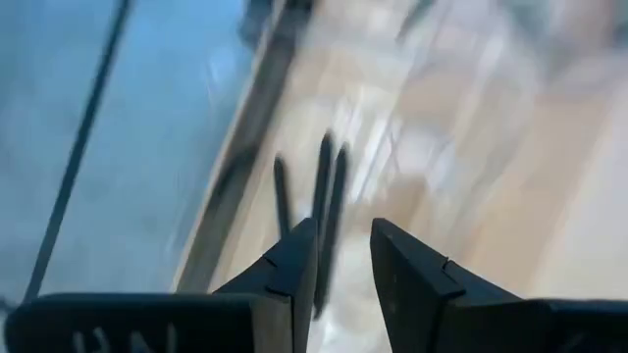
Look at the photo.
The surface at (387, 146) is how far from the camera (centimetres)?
Looks like 25.2cm.
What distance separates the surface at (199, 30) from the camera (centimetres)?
Roughly 29.5cm from the viewpoint.
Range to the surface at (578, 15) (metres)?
The depth is 0.221m.
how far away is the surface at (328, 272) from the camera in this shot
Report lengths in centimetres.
The camera is 26.0cm from the surface at (328, 272).
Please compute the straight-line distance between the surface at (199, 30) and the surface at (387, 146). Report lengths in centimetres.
Roughly 20.5cm in a straight line.
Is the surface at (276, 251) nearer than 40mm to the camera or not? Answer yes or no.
No
